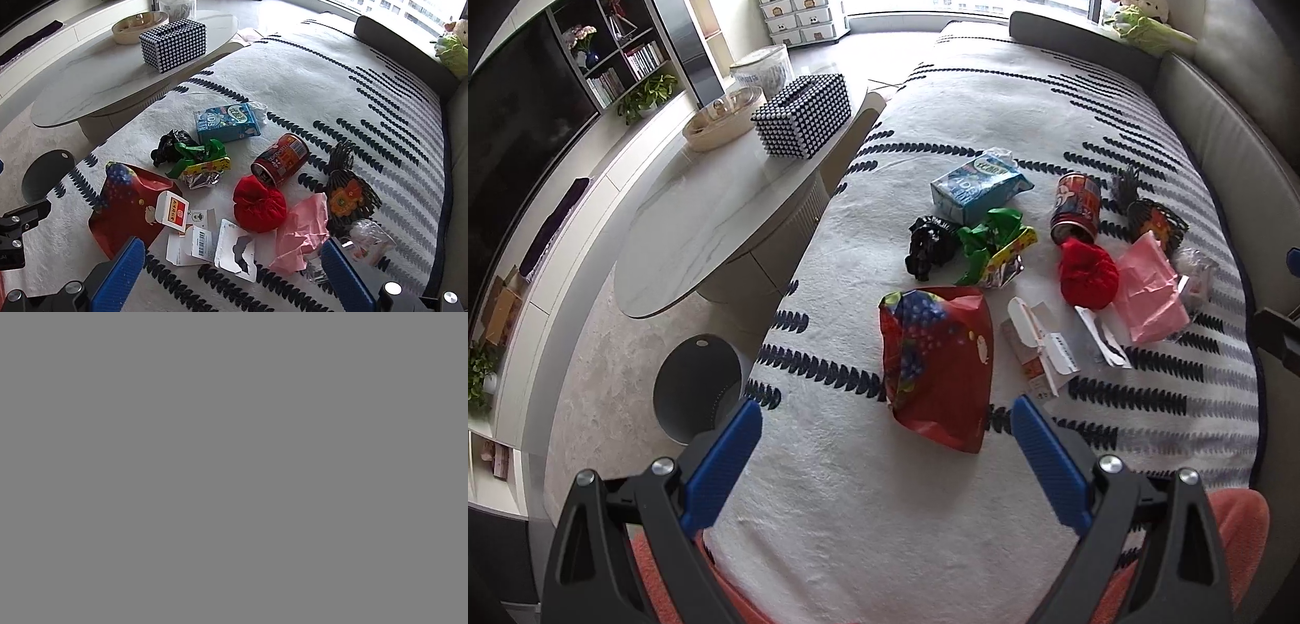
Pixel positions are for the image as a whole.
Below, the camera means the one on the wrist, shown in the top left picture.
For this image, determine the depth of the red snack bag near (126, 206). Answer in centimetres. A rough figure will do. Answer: 32 cm
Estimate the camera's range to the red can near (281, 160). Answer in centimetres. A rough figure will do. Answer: 37 cm
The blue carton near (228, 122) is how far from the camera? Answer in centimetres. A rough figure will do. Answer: 43 cm
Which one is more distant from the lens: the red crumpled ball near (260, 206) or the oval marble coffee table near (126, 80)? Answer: The oval marble coffee table
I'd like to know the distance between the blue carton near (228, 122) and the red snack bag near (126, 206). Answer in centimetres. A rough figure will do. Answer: 23 cm
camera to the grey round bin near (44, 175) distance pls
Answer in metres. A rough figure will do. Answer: 0.63 m
